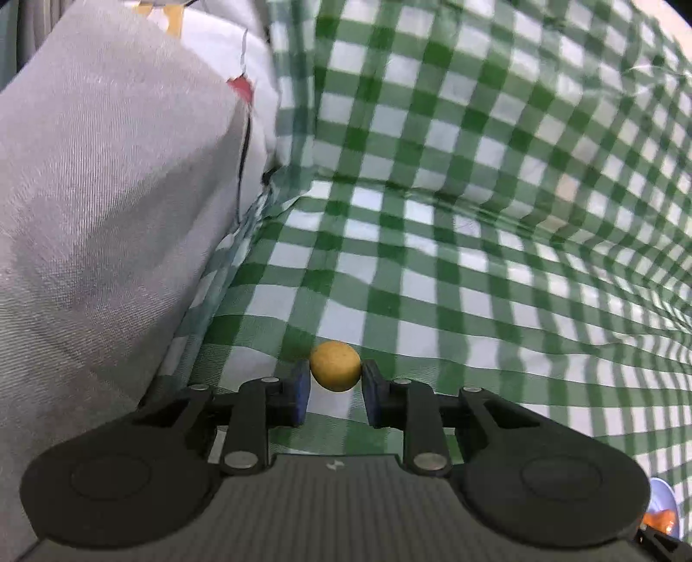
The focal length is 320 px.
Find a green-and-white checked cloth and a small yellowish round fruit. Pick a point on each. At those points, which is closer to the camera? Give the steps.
Green-and-white checked cloth: pixel (488, 168), depth: about 32.9 cm
Small yellowish round fruit: pixel (335, 362), depth: about 13.9 cm
Comparison: 13.9 < 32.9
Closer: small yellowish round fruit
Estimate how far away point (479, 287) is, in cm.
30.7
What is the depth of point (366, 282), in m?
0.276
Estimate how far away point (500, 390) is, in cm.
23.6
